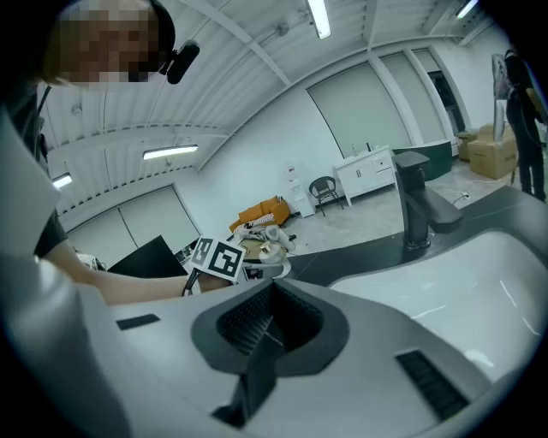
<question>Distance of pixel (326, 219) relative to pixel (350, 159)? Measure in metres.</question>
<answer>1.21 meters</answer>
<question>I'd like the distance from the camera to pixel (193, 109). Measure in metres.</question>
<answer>1.60 meters</answer>
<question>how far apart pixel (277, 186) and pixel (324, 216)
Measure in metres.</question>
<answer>1.33 meters</answer>
